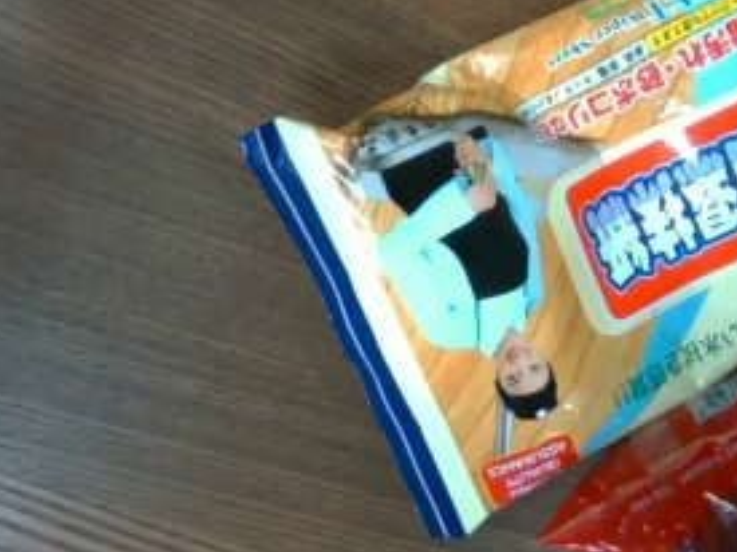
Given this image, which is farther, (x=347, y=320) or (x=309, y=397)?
(x=309, y=397)

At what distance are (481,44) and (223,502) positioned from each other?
166mm

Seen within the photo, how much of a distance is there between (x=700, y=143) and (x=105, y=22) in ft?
0.563

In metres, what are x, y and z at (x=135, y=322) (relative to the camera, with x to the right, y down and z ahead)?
(-0.070, 0.015, 0.273)

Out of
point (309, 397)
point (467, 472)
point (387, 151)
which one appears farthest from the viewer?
point (309, 397)

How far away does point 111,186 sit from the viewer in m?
0.265

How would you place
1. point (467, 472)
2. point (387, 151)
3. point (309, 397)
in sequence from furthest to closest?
1. point (309, 397)
2. point (467, 472)
3. point (387, 151)

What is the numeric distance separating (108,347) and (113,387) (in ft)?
0.042

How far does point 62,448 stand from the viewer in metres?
0.280

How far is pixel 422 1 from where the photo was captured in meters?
0.260

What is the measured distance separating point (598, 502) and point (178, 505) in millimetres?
136

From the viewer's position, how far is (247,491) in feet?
0.938

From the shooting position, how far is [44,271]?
0.883 feet

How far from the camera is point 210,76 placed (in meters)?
0.261

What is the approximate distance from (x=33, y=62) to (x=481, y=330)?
0.484ft

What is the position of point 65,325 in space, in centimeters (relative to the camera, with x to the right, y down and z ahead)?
(-9.1, 1.5, 27.2)

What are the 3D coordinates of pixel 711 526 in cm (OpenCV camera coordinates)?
(9.4, 6.9, 22.7)

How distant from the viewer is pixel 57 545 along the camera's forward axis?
11.24 inches

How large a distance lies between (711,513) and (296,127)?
152 millimetres

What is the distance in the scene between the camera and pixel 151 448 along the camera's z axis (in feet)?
0.922

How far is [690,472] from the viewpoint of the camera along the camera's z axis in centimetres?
22.7

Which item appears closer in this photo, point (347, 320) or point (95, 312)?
point (347, 320)
